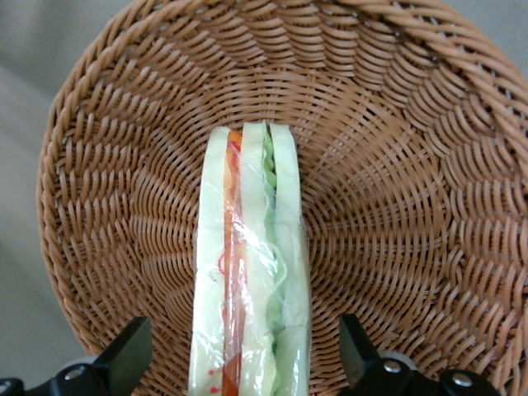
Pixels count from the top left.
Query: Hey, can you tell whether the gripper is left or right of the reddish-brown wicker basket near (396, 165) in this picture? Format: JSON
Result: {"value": "left"}
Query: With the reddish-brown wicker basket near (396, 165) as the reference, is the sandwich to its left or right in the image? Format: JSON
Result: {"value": "left"}
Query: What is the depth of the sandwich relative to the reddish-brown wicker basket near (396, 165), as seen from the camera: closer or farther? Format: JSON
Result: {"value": "closer"}
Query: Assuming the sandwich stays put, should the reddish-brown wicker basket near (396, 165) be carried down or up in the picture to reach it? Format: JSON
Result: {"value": "down"}
